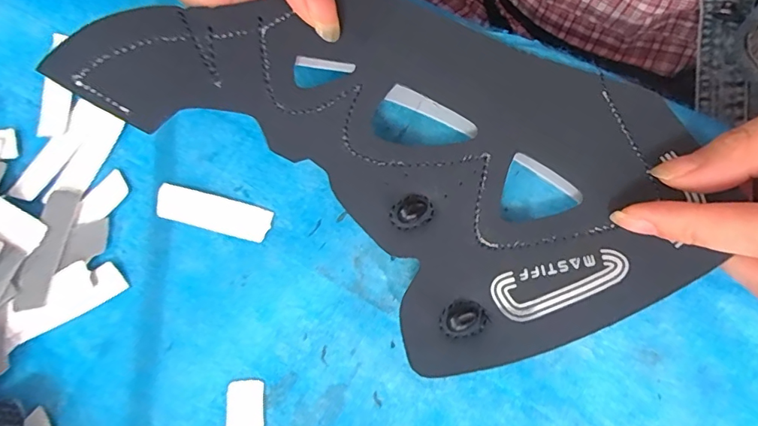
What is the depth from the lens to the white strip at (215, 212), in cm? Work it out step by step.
Edges: (157, 197), (270, 228)
Actual size across the line of sight ≈ 4.6 cm
Size in pixels = sqrt((270 - 157)^2 + (228 - 197)^2) = 117 px
Focal length ≈ 480 px
Distance = focal length * actual size / size in pixels = 480 * 4.6 / 117 = 18.9 cm
